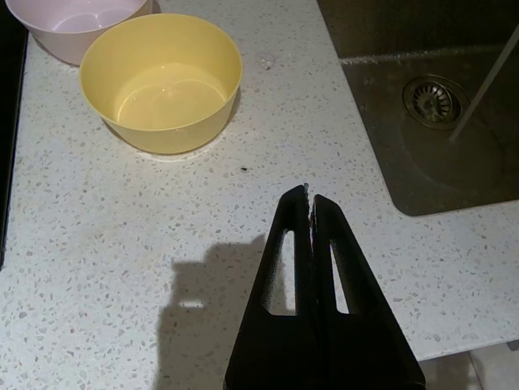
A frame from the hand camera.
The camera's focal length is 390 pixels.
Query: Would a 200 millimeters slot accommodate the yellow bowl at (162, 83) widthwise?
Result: yep
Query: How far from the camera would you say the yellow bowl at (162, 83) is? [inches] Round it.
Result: 13
